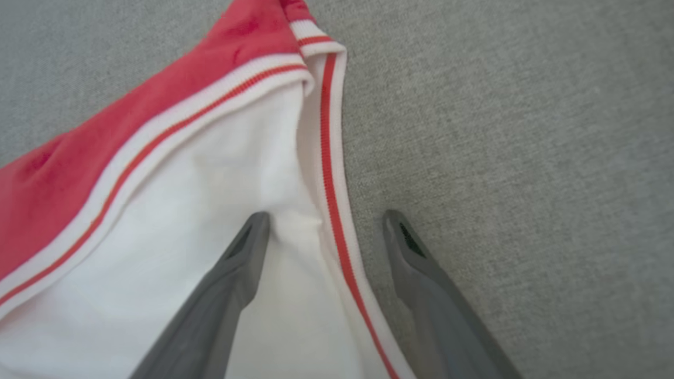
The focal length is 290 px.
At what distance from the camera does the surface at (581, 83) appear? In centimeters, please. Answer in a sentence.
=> Its depth is about 8.9 cm.
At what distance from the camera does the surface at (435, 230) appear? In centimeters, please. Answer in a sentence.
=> Its depth is about 9.2 cm.
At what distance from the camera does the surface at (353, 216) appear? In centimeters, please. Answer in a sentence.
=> Its depth is about 9.8 cm.
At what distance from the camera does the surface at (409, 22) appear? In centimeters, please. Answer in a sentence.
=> Its depth is about 10.6 cm.
